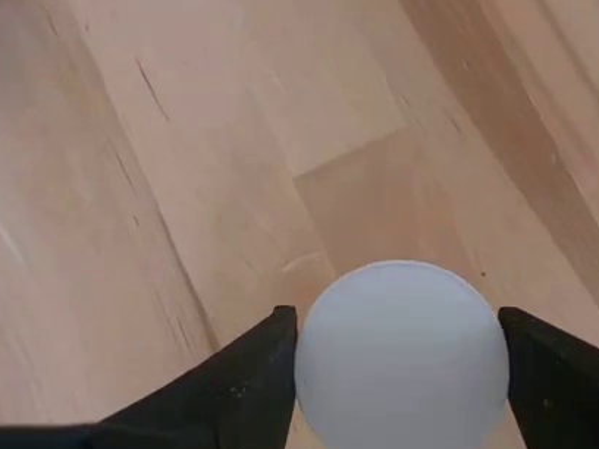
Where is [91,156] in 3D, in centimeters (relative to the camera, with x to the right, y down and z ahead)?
(-7.2, -2.4, 17.9)

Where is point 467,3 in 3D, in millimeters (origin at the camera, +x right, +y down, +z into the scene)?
(65, -85, 179)

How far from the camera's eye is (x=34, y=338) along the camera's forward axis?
17.1 centimetres

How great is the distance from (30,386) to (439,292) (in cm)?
14.5

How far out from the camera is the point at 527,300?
16.1 cm

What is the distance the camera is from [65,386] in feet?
0.549

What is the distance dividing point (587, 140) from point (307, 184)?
0.107 m

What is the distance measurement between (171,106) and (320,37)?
0.060m

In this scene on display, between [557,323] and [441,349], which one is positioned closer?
[441,349]

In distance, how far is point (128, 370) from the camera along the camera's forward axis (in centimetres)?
16.7

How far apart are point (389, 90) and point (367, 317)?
10.7 centimetres

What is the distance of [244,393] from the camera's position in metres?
0.069

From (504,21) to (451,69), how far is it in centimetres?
3.0

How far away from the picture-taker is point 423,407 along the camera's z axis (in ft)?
0.299

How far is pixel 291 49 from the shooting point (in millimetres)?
180

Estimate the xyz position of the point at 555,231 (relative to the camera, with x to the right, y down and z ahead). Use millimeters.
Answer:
(94, 2, 164)

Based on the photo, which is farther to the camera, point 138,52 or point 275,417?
point 138,52

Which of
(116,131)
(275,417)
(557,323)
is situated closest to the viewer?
(275,417)

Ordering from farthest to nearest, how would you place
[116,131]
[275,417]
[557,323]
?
[116,131] → [557,323] → [275,417]

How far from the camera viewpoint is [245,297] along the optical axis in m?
0.167

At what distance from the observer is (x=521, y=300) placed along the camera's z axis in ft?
0.528

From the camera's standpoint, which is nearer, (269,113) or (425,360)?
(425,360)

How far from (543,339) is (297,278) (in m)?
0.097
